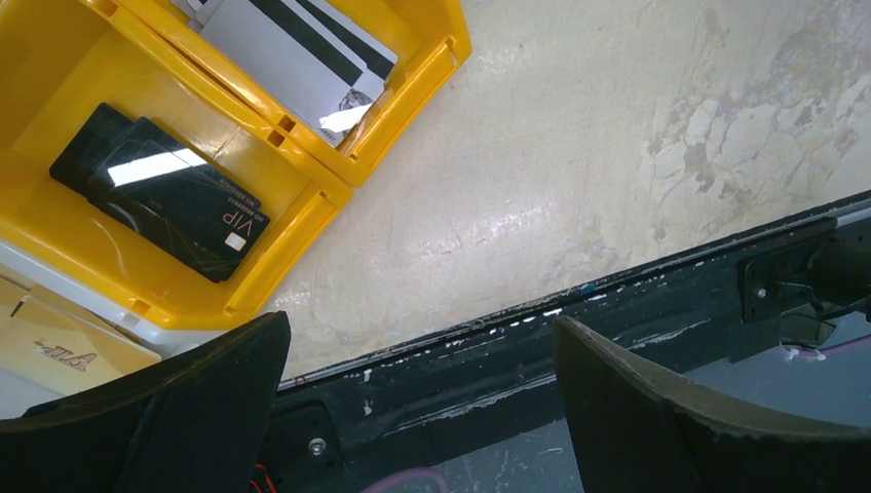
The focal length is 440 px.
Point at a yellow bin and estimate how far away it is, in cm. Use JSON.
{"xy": [80, 61], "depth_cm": 25.5}
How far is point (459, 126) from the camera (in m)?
0.330
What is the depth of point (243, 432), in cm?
11.3
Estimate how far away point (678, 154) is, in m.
0.389
